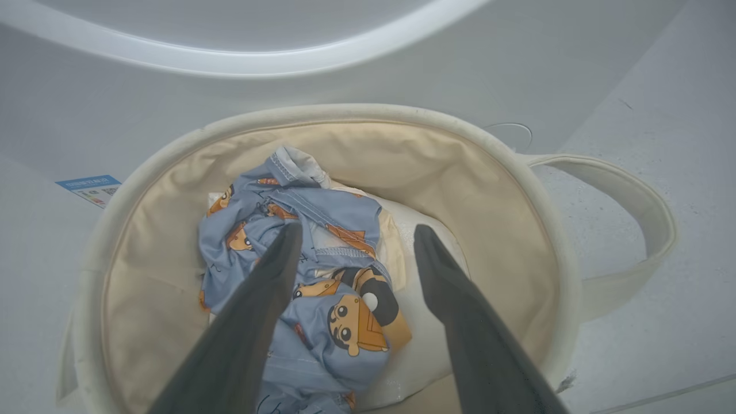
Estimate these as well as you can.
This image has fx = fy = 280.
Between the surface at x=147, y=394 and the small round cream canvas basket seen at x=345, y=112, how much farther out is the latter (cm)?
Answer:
7.0
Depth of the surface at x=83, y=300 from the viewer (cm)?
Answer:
16.4
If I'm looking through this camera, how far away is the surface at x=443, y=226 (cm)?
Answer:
28.5
